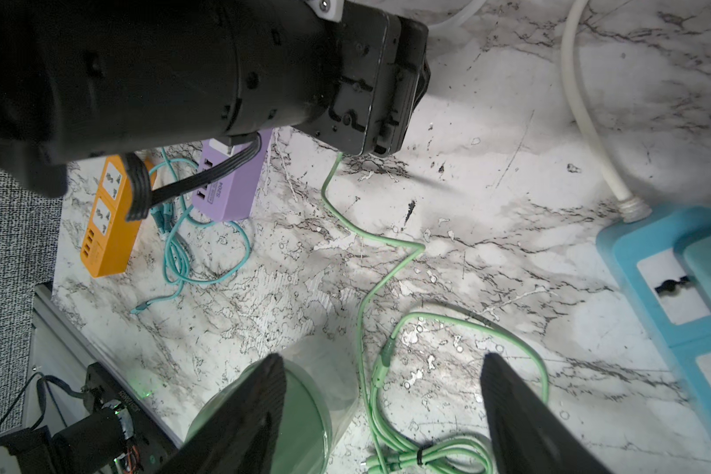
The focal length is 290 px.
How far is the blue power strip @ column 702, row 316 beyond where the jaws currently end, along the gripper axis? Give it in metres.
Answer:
0.047 m
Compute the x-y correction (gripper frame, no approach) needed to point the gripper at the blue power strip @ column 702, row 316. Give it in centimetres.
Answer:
15.8 cm right; 2.4 cm down
